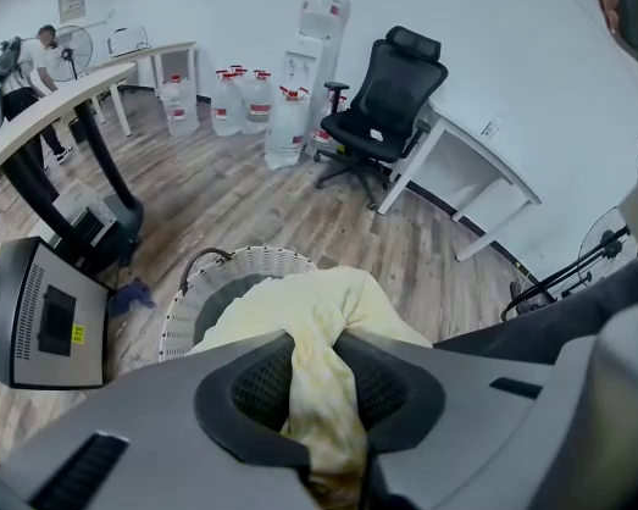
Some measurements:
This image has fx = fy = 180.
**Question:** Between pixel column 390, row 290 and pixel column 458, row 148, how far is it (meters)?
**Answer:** They're about 1.362 m apart.

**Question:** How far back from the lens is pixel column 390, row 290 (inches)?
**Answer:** About 41.8 in from the camera.

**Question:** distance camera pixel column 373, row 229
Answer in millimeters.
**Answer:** I'd say 1288 mm.

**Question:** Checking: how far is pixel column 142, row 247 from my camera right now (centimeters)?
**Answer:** About 79.4 cm.

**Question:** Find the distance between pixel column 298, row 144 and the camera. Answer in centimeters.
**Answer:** About 129.2 cm from the camera.

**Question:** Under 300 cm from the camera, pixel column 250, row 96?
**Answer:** yes

